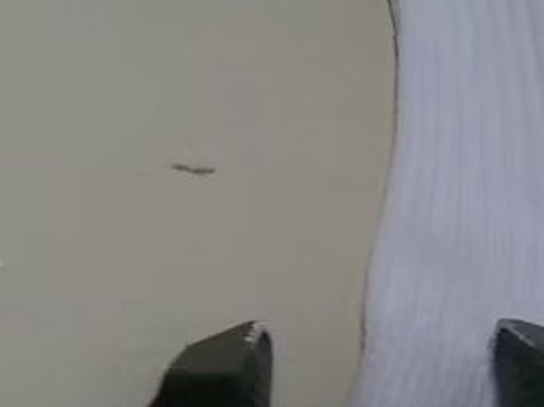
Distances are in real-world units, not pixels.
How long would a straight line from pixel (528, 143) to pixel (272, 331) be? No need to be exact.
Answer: 5 cm
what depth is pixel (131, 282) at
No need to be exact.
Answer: 10 cm
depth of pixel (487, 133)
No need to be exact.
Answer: 12 cm
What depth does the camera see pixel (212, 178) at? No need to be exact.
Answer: 11 cm
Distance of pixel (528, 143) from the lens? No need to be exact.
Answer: 12 cm
